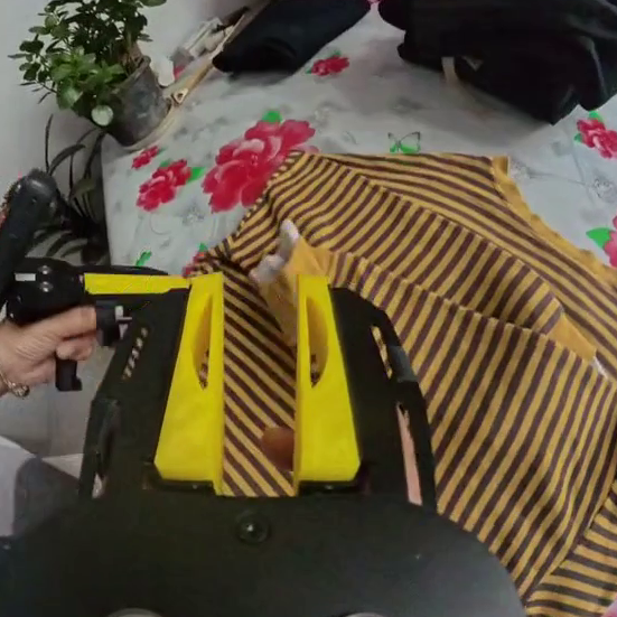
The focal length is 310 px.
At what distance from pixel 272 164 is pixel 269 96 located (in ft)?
0.814

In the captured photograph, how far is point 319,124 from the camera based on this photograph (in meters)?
0.511

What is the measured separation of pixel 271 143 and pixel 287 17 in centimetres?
44.9

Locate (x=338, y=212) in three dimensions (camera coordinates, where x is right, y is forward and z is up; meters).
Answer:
(0.043, 0.406, 0.126)

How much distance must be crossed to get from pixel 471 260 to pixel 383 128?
27.6 centimetres

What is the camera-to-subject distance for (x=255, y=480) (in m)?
0.300

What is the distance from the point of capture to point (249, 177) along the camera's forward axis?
1.691 ft

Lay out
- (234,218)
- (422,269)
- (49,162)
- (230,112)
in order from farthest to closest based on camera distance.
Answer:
(49,162)
(230,112)
(234,218)
(422,269)

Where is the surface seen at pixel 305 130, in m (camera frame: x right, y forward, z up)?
(0.005, 0.516, 0.321)

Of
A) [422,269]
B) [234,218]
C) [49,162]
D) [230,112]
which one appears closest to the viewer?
[422,269]

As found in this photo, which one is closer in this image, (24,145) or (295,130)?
(295,130)

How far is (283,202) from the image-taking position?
42.8 cm

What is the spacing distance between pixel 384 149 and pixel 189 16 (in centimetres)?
116.1

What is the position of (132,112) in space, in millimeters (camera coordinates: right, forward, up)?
(-433, 617, 507)

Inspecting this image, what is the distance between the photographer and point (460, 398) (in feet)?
0.868

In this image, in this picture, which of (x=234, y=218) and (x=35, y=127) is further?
(x=35, y=127)

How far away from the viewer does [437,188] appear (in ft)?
1.247

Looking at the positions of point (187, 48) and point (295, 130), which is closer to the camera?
point (295, 130)

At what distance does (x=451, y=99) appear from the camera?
17.34 inches

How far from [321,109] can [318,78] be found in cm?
12.7

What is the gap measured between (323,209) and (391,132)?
19.2 cm

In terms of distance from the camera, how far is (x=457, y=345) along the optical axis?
0.923ft

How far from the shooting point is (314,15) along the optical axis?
58.4 cm
